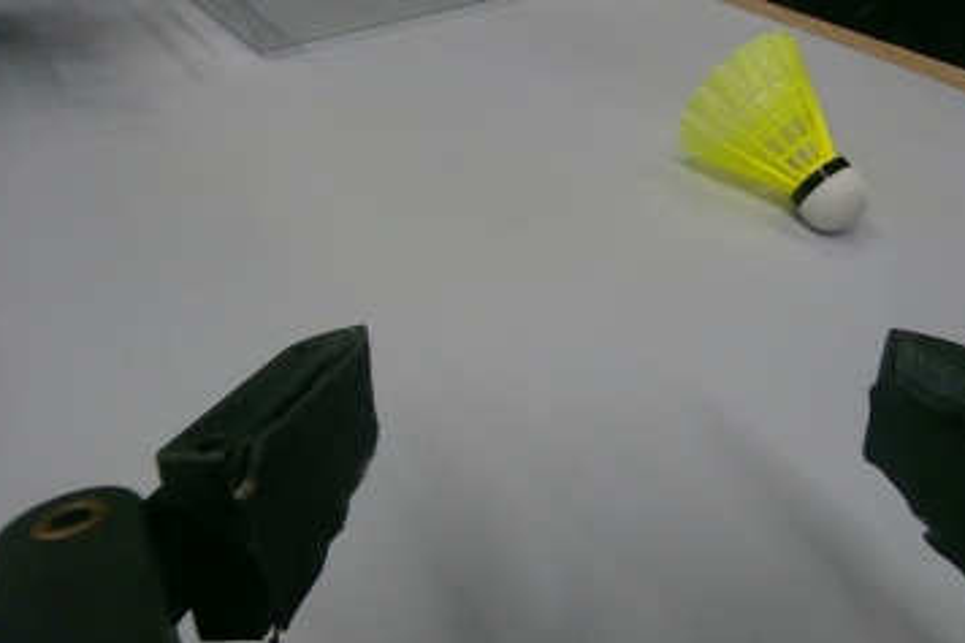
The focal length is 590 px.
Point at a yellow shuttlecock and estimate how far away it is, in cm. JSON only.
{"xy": [754, 128], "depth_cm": 24.7}
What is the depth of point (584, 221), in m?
0.248
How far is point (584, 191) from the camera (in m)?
0.263
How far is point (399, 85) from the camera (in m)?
0.329
